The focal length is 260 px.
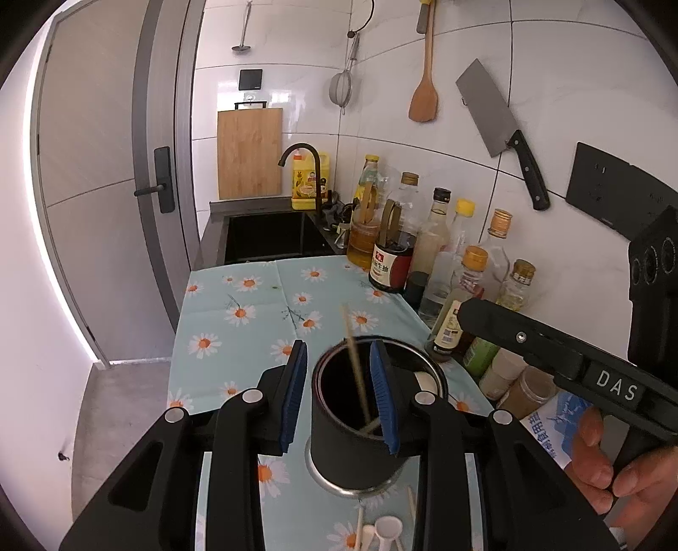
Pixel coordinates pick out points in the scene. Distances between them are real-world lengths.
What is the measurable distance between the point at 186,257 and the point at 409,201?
3.290ft

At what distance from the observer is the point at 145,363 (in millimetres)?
1257

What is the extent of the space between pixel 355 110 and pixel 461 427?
0.98 meters

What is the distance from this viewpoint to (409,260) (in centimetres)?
52.8

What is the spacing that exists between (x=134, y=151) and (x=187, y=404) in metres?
1.02

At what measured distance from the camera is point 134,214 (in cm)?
84.0

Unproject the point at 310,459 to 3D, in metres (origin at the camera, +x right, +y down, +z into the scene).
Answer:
(-0.035, 0.206, 0.256)

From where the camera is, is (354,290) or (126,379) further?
(126,379)

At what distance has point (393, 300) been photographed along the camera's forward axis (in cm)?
55.3

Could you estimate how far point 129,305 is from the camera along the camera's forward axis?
3.410 ft

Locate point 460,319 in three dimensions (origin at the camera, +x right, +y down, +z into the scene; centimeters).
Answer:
(6.5, 1.9, 13.1)

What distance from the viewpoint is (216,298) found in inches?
19.85

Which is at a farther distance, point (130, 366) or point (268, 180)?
point (130, 366)

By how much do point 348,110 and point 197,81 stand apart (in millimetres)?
610

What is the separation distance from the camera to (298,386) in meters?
0.09

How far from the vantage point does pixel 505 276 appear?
0.33 m

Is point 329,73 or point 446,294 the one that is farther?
point 329,73
